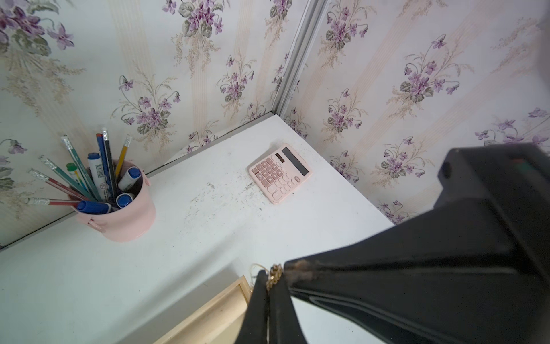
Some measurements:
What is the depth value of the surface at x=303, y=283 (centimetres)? 8.2 cm
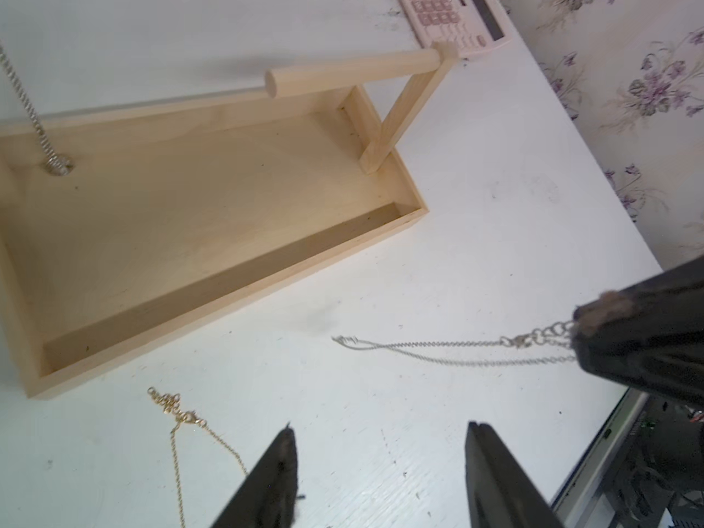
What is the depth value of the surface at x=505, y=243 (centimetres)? 43.2 cm
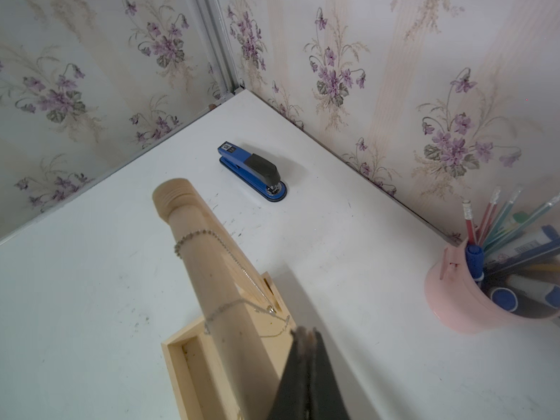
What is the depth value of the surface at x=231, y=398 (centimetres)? 30.3 cm
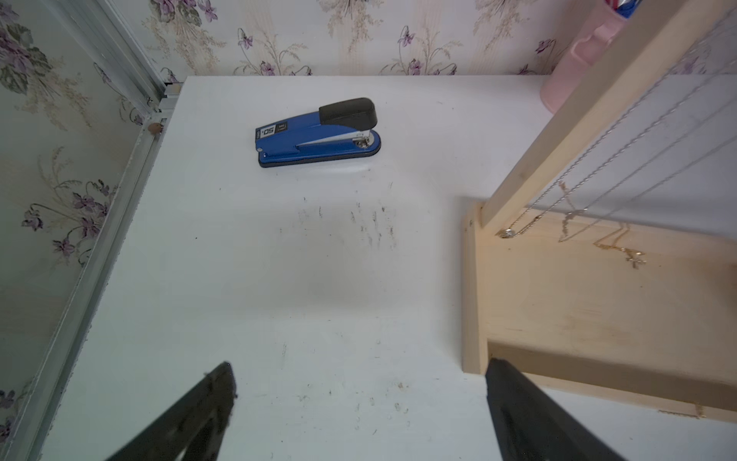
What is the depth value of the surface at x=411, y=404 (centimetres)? 22.1 cm
